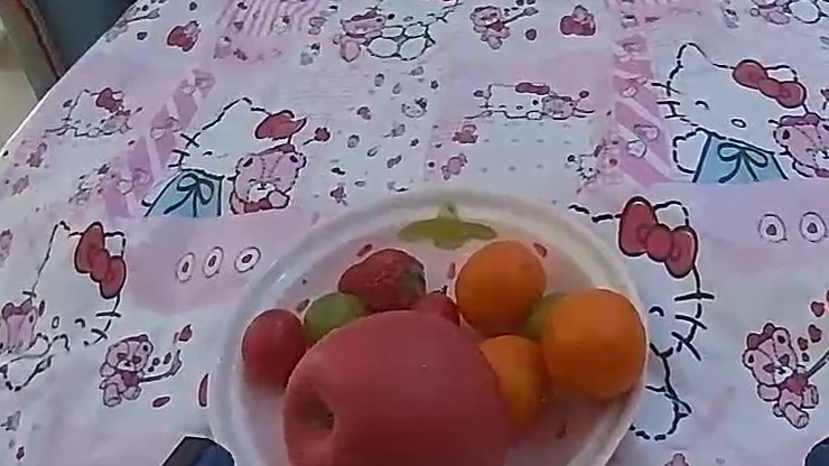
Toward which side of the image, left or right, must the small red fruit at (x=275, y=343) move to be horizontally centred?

right

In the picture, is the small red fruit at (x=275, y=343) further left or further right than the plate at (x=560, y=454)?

left

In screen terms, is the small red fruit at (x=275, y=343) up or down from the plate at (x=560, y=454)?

up

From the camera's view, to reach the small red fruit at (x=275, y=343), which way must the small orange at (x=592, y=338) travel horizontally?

left

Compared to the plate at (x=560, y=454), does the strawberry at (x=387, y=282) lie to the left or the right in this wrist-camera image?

left

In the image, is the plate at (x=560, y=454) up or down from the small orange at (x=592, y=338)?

down

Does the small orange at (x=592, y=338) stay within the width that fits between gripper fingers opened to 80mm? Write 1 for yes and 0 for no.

1

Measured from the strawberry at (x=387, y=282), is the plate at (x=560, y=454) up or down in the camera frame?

down

